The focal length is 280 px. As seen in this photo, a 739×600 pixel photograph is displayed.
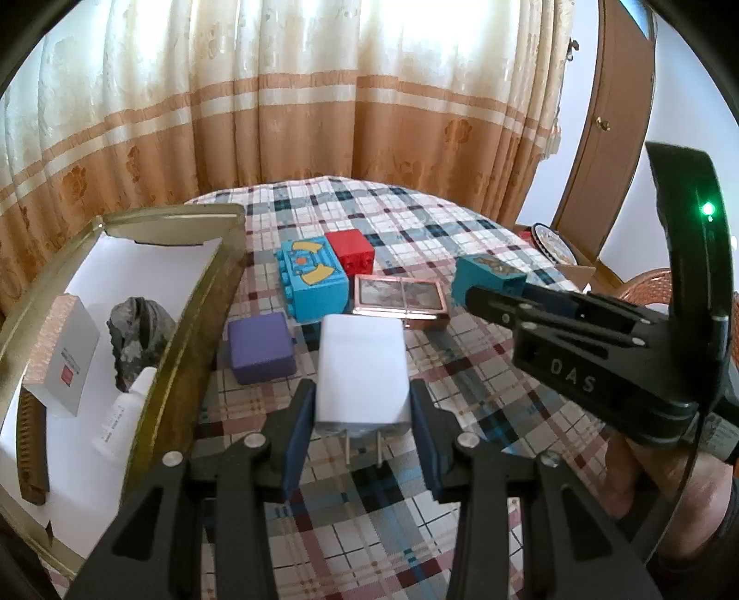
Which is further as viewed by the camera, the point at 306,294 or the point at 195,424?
the point at 306,294

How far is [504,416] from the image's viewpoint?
0.517 ft

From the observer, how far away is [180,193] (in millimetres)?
466

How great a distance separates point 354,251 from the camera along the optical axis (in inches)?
8.48

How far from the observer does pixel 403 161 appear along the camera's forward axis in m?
0.642

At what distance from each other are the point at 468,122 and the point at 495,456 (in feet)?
2.706

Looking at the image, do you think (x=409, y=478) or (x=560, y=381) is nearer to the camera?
(x=560, y=381)

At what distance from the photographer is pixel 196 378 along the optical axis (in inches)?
5.44

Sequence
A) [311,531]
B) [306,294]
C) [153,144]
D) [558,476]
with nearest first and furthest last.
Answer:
[558,476] → [311,531] → [306,294] → [153,144]

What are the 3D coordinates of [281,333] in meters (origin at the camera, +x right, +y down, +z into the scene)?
(-0.049, 0.011, 0.169)

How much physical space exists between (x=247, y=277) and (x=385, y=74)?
1.674 feet

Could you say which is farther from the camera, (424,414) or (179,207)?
(179,207)

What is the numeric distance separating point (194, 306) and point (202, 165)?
0.490 m

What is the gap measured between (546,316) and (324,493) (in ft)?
0.449

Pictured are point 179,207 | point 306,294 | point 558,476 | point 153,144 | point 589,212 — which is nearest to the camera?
point 558,476

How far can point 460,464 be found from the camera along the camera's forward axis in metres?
0.070

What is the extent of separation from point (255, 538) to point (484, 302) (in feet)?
0.498

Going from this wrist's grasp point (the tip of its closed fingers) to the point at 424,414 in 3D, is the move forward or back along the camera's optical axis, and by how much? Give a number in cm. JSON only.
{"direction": "back", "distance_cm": 3.8}

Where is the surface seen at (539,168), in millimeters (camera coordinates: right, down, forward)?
(719, -595, 859)

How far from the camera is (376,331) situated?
0.127m

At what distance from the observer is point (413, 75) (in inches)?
18.52

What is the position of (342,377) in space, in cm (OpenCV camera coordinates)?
(-0.8, 2.5, 11.2)

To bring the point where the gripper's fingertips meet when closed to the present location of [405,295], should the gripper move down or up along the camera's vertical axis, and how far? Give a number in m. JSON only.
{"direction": "up", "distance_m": 0.049}

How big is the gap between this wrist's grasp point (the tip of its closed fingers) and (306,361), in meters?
0.060

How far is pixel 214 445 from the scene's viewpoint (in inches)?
5.14

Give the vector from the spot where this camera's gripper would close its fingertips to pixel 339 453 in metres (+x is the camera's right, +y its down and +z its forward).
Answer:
(-0.012, 0.039, 0.008)

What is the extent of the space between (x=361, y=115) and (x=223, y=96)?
28.6 centimetres
